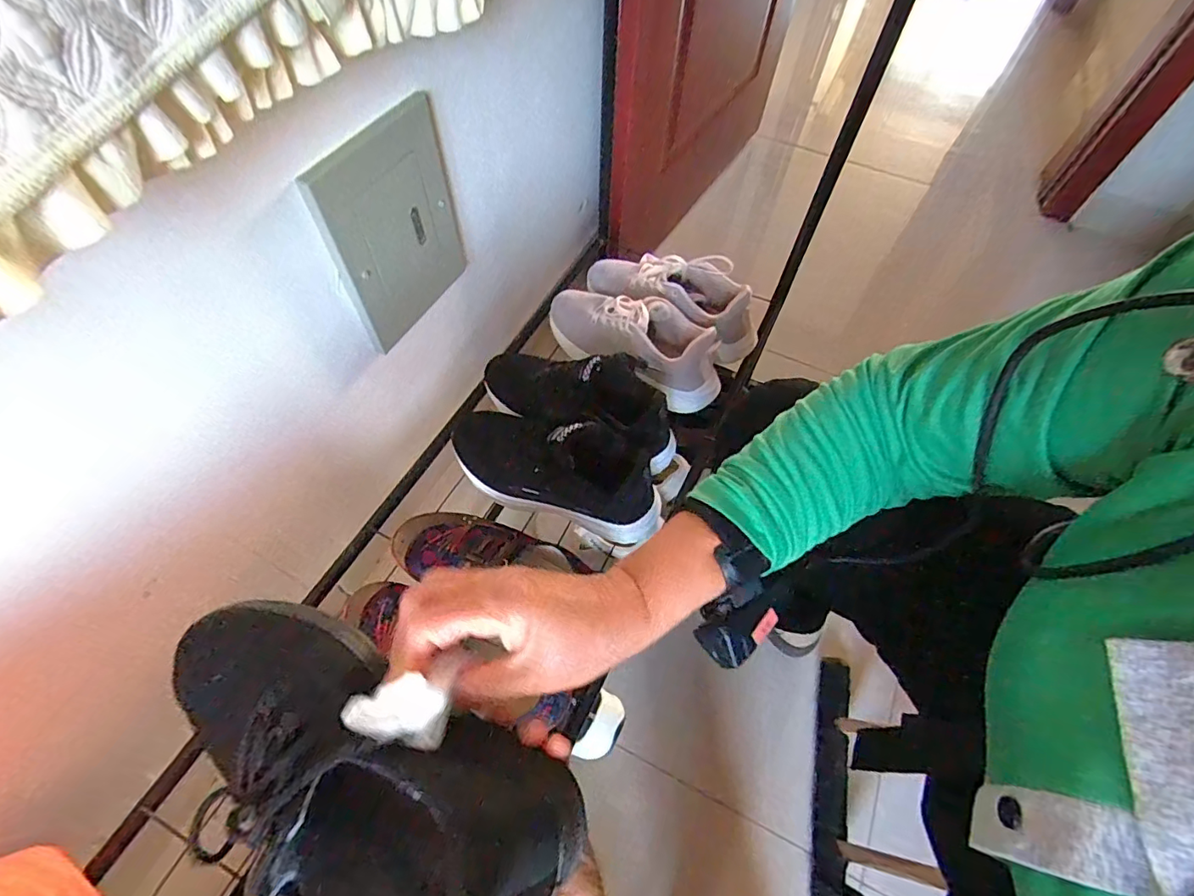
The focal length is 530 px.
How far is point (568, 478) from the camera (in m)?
0.526
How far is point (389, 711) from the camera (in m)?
0.248
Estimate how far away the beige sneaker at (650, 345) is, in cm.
67.4
